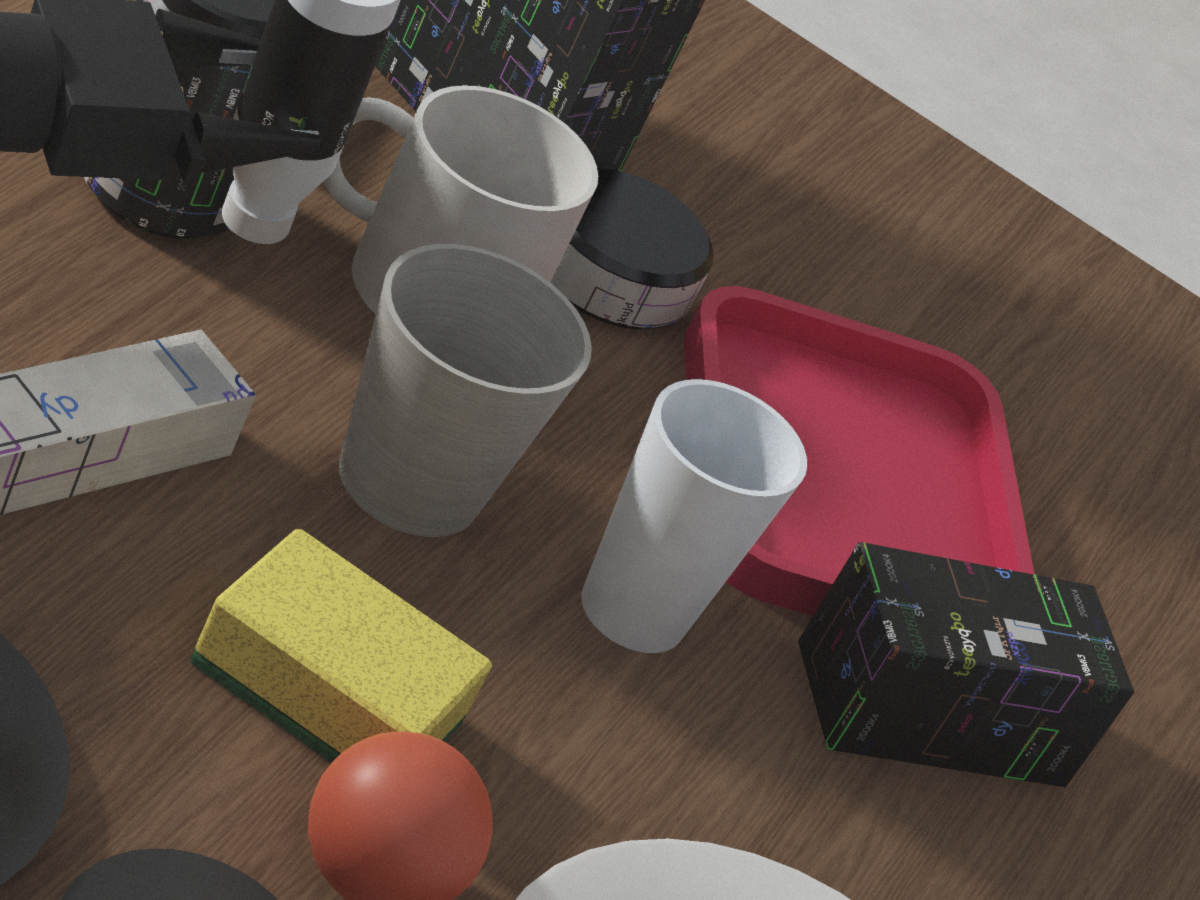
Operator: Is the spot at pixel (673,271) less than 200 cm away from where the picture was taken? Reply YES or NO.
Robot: YES
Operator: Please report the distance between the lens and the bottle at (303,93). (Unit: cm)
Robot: 120 cm
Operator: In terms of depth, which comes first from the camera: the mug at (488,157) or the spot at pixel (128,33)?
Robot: The spot at pixel (128,33)
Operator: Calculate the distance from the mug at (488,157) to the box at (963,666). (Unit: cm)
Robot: 34 cm
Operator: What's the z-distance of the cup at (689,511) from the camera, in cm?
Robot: 119 cm
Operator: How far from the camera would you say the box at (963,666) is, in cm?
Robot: 123 cm
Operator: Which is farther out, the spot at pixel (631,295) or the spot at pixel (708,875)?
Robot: The spot at pixel (631,295)
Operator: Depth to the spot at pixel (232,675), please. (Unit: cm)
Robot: 114 cm
